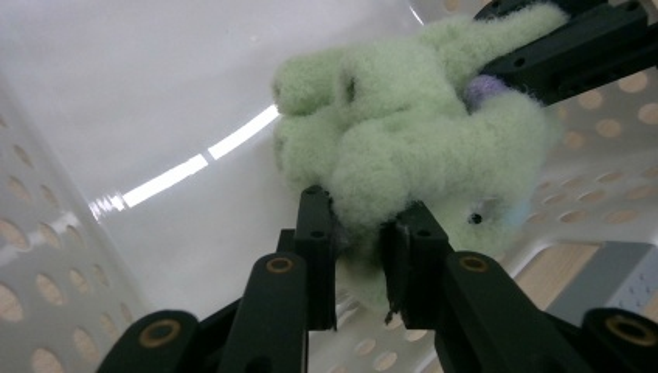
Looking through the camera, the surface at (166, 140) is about 141mm away.
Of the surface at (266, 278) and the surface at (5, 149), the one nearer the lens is the surface at (266, 278).
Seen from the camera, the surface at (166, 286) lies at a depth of 132mm.
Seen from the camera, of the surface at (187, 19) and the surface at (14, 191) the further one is the surface at (187, 19).
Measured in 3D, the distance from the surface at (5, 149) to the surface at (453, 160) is 134mm.
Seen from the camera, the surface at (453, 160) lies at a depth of 84mm.
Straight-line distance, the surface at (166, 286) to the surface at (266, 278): 89mm.
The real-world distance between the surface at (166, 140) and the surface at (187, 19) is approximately 57mm.
